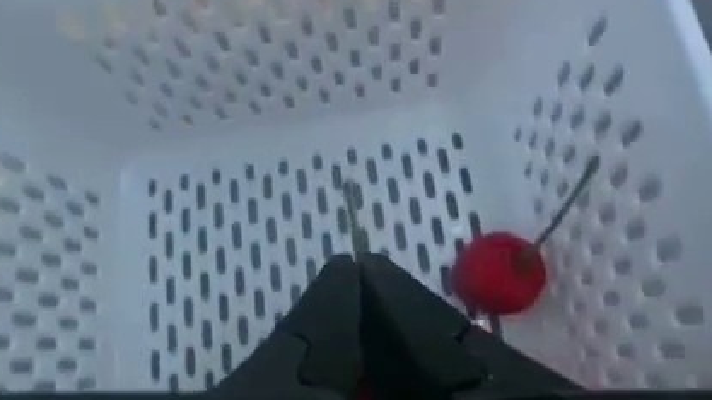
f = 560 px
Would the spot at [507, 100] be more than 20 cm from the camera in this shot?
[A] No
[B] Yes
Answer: A
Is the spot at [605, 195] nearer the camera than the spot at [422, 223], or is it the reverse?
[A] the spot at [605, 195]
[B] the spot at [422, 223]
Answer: A
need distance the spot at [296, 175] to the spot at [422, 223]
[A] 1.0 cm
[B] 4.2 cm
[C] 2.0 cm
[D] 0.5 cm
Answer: B
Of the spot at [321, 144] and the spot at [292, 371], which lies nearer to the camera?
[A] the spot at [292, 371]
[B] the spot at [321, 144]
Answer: A
